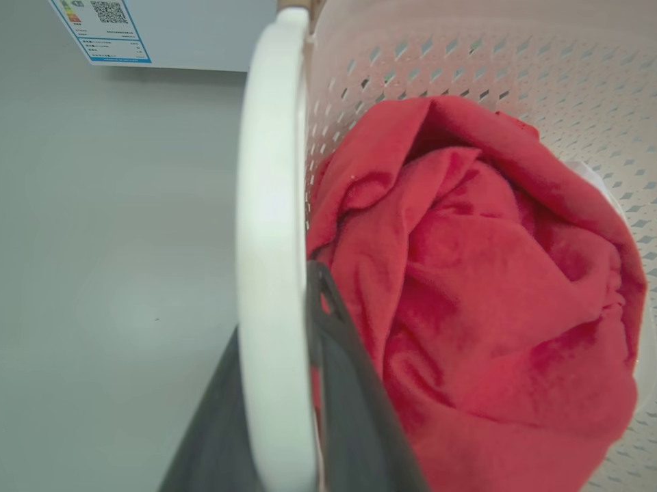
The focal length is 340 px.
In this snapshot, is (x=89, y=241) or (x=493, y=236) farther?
(x=89, y=241)

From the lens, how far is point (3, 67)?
22.3cm

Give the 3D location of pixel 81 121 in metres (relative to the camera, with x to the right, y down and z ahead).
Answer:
(-0.184, -0.094, 0.233)

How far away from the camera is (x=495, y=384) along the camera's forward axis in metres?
0.129

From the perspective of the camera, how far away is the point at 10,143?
0.215 meters

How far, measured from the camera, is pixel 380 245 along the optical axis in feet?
0.409

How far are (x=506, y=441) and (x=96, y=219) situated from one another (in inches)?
10.49

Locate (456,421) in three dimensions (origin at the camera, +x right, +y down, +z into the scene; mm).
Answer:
(44, 61, 117)

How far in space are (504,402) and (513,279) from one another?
0.047 meters

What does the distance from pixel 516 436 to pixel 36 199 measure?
1.004ft

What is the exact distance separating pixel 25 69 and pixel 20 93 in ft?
0.067

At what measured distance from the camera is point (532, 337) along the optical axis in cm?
12.5

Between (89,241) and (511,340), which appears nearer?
(511,340)

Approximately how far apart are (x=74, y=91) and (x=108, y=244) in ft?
0.404

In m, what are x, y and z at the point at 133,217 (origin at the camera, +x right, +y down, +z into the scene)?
(-0.142, -0.021, 0.231)

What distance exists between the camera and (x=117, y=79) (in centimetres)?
24.6

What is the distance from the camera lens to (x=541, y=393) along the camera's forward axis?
13.2 centimetres

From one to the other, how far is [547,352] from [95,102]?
32.0cm

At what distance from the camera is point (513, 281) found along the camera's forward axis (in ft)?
0.422

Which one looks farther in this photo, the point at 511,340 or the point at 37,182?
the point at 37,182

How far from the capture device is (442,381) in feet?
0.389
